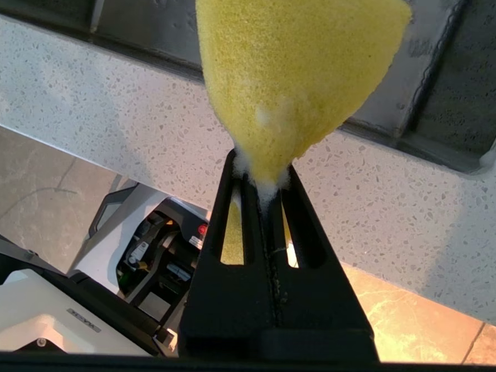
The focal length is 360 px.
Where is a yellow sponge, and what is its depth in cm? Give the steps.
Position in the image: (300, 29)
Endpoints: (204, 78), (382, 78)
Apparent span = 382 - 204 = 178 px
Physical span: about 5.0 cm
Depth = focal length * physical span / apparent span = 360 * 5.0 / 178 = 10.1 cm
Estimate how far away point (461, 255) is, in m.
0.275
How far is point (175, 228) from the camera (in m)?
1.064
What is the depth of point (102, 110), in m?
0.330
